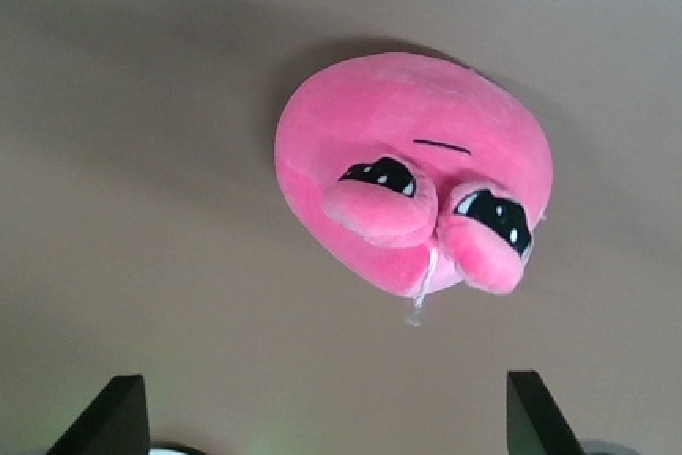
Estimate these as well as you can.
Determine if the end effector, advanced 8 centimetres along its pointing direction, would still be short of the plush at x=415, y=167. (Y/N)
Y.
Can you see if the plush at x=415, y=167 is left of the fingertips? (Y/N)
N.
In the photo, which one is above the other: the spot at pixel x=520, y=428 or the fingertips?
The fingertips.
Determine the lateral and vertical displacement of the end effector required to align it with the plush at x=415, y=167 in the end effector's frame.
Right by 3.8 centimetres, up by 3.7 centimetres.
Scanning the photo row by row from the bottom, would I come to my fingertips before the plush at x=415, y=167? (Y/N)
Y.
